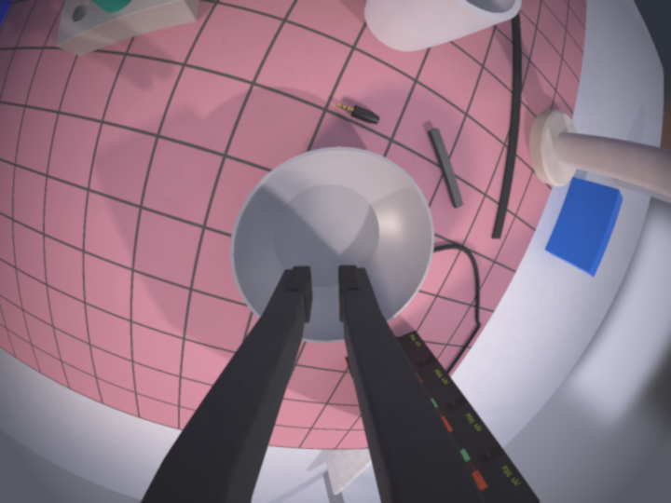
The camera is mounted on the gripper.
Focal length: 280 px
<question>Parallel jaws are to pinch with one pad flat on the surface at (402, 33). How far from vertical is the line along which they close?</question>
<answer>84°</answer>
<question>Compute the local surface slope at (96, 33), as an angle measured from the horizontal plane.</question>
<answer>90°</answer>
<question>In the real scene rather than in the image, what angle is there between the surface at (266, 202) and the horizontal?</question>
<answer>47°</answer>
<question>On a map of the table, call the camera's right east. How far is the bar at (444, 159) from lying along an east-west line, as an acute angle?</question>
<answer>63°</answer>
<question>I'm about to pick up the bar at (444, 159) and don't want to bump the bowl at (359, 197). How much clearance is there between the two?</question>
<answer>5 centimeters</answer>
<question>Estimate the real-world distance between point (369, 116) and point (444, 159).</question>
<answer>8 centimeters</answer>
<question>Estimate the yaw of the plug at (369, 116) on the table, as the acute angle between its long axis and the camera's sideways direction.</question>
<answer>18°</answer>
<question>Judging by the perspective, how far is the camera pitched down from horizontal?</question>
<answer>66°</answer>
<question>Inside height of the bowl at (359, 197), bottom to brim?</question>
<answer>4 centimeters</answer>
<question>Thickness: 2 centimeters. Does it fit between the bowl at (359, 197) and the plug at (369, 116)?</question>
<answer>yep</answer>
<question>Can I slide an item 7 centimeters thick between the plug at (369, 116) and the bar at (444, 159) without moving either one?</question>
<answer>nope</answer>
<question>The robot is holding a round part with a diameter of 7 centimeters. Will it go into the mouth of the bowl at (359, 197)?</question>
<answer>yep</answer>
